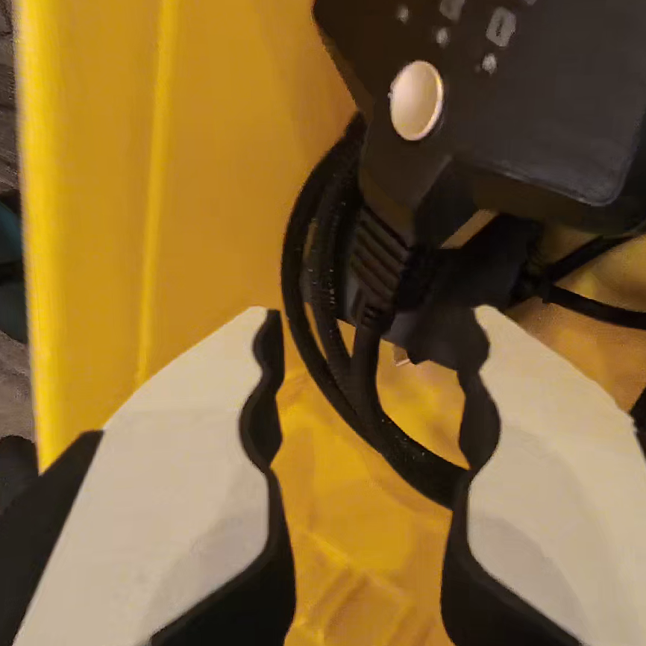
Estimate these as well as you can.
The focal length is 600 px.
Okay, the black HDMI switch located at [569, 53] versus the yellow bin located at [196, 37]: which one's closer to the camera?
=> black HDMI switch
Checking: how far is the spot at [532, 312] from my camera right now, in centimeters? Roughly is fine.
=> 18
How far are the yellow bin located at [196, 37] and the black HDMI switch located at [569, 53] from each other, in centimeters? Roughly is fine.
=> 8
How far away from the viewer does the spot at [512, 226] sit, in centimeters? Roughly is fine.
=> 16
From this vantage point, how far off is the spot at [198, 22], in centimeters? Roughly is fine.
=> 13
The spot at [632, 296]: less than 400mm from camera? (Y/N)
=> Y
